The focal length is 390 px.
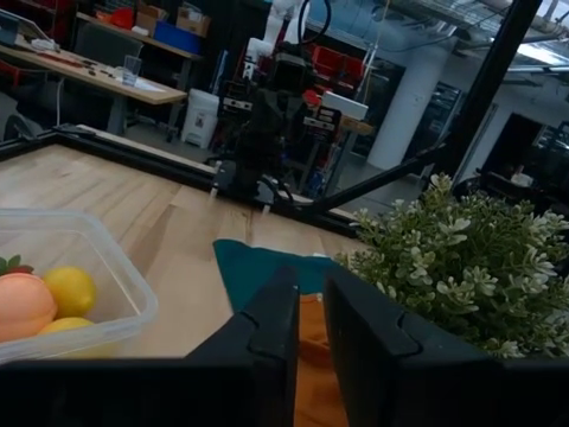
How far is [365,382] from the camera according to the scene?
7.2 cm

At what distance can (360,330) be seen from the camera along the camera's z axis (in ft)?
0.24

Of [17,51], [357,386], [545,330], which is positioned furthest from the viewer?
[17,51]

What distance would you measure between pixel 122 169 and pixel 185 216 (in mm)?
193

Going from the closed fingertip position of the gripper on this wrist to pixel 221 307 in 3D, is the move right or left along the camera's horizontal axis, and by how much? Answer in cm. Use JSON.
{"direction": "left", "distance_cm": 7.9}

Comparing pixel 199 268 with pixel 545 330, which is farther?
pixel 199 268

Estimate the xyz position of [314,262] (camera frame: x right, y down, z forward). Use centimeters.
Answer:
(4.7, 7.8, 61.0)

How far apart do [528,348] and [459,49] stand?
6.20 meters

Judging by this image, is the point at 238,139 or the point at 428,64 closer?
the point at 238,139

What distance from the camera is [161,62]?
177.47 inches

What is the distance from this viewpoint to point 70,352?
9.60 inches

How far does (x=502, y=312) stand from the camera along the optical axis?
0.24 metres

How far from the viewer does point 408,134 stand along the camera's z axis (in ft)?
18.57

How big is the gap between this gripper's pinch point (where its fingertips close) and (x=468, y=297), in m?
0.17

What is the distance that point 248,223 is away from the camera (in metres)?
0.68

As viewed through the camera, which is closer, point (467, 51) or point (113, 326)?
point (113, 326)

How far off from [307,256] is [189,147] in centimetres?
430.0

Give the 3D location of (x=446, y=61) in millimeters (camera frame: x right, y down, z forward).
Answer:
(2292, -2160, 5478)

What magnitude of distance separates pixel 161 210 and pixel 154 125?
476.5cm

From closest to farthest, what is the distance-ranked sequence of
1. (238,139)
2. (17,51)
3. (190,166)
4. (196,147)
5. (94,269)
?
(94,269), (238,139), (190,166), (17,51), (196,147)

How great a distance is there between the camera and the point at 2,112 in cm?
315.3

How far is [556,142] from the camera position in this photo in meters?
5.31

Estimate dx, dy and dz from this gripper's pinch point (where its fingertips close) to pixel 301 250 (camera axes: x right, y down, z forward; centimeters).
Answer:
(2.1, 4.3, 54.3)

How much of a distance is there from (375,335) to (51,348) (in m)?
0.23

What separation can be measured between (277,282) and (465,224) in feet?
0.70

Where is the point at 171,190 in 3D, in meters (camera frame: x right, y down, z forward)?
(-0.208, -0.042, 0.698)

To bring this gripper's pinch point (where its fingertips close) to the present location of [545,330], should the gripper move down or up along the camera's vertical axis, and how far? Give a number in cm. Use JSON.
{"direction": "down", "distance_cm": 5.6}
